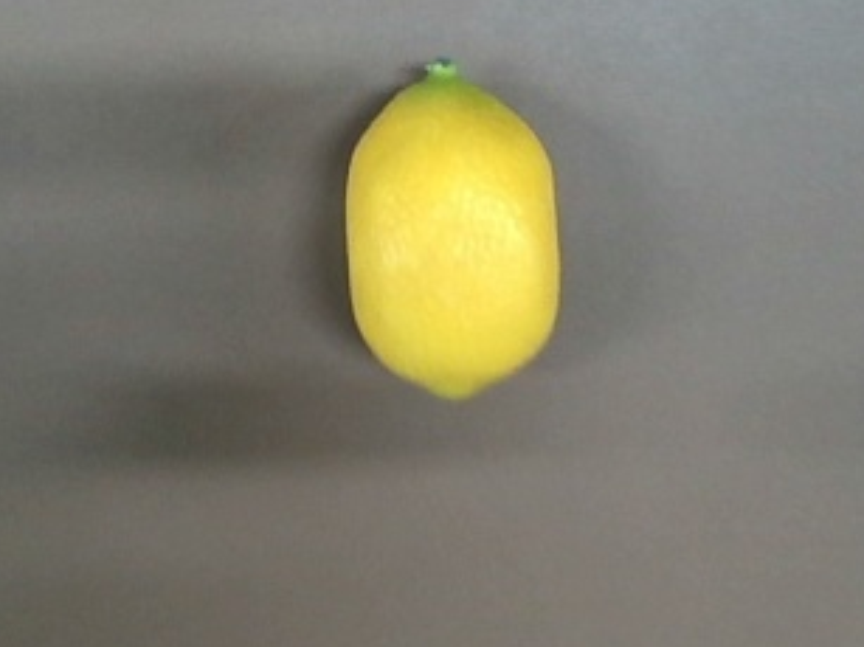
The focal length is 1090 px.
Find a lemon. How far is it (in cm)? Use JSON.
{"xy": [448, 175], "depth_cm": 27.5}
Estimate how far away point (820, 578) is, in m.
0.363
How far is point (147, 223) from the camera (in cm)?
33.8
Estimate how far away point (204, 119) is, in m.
0.329
